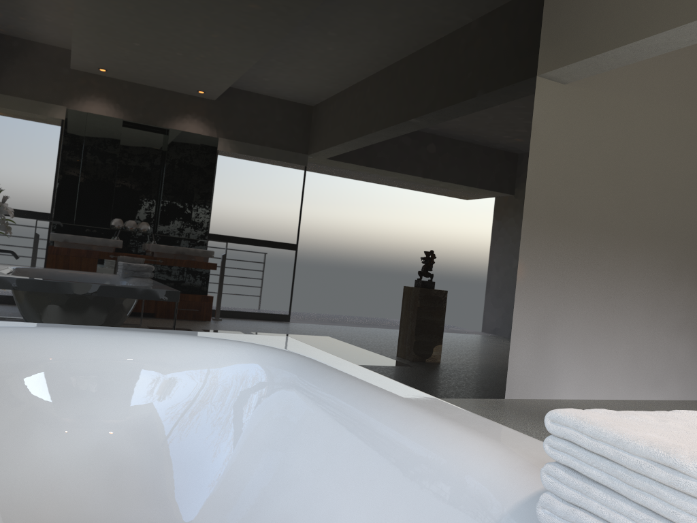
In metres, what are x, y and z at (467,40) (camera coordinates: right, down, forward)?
(0.80, -1.45, 4.06)

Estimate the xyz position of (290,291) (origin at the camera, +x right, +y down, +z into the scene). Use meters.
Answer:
(-0.34, 0.21, 3.55)

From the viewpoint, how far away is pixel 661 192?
492 centimetres

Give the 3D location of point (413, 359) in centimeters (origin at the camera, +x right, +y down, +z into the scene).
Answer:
(42, 67, 393)

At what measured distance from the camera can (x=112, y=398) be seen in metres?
1.84

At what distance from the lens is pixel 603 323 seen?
184 inches

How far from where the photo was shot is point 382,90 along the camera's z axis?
3.79 m

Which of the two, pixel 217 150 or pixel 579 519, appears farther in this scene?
pixel 217 150

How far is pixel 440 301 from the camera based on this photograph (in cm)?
401

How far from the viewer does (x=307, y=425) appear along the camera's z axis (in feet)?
5.02

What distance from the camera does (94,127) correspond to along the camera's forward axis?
3.08 metres

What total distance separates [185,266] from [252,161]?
2.31ft

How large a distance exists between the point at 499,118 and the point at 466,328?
1.47m

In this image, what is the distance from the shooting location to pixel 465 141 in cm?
407

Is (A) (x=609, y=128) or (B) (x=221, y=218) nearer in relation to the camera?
(B) (x=221, y=218)

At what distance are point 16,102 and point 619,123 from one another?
4120mm

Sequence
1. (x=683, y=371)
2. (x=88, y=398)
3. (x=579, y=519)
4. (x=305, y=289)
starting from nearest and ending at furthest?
(x=579, y=519) < (x=88, y=398) < (x=305, y=289) < (x=683, y=371)

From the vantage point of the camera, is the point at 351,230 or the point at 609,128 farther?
the point at 609,128

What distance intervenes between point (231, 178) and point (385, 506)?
254 centimetres

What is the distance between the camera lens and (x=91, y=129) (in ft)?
10.1

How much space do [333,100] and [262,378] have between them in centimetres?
224

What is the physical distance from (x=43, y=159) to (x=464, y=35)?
2.71 m

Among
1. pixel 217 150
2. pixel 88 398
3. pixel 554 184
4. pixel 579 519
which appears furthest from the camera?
pixel 554 184
